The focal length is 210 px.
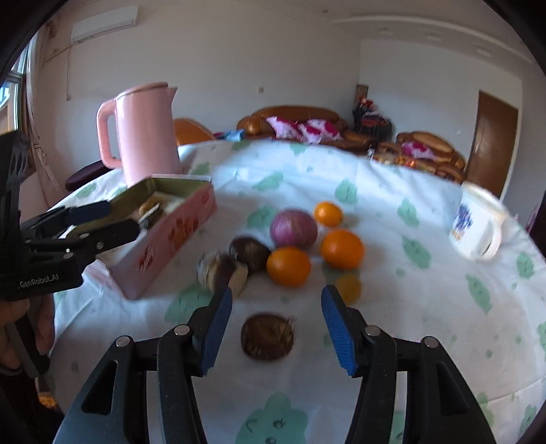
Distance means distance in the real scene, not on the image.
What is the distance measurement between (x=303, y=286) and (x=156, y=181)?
12.24 inches

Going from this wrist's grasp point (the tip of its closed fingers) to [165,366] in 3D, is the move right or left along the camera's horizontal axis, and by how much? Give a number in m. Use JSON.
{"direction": "left", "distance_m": 0.037}

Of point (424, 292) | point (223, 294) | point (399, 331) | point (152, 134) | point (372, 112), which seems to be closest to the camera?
point (223, 294)

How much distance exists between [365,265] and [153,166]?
41.7 centimetres

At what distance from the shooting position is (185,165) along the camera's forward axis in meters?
0.462

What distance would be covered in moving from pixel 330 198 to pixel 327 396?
0.991ft

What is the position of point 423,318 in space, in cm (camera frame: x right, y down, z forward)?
(14.5, 8.1, 15.6)

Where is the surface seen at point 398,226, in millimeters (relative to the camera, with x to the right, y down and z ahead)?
(192, -14, 287)

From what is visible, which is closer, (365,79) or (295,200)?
(295,200)

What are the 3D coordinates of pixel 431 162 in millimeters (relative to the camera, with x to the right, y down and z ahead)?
(2348, -1094, 2360)

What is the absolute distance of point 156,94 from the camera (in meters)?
0.287

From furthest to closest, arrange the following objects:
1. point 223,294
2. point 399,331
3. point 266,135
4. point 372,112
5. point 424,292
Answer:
point 372,112 → point 266,135 → point 424,292 → point 399,331 → point 223,294

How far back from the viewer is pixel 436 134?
2.642m

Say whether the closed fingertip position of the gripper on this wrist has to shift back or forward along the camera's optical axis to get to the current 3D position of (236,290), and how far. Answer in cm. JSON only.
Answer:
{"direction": "forward", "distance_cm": 4.5}

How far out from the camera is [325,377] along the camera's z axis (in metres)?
0.124

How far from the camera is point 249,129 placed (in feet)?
7.641

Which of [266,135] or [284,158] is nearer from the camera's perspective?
[284,158]

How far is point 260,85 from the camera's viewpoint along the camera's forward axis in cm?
237.7

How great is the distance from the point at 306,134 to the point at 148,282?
8.665 feet

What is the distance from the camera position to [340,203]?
33.9 cm

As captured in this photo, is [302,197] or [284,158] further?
[284,158]

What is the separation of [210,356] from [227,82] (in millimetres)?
2900

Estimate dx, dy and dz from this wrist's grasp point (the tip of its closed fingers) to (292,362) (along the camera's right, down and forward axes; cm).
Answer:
(1.2, 5.8, 0.6)

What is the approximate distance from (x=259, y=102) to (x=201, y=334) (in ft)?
10.165

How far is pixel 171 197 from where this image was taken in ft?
1.098

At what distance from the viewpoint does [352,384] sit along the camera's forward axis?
0.383 feet

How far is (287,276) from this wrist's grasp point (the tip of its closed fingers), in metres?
0.055
